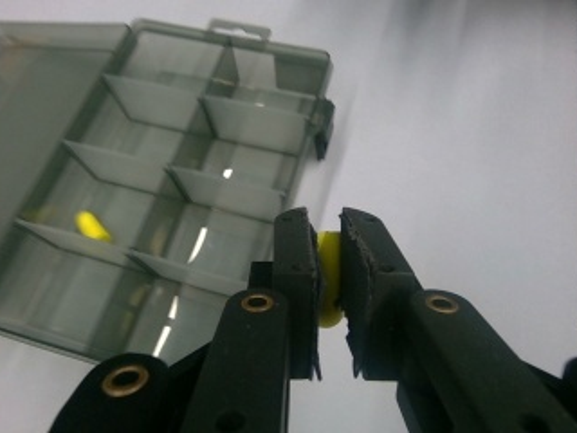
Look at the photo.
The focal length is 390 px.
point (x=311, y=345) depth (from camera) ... 7.8 cm
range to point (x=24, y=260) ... 21.2 cm
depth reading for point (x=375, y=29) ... 29.6 cm
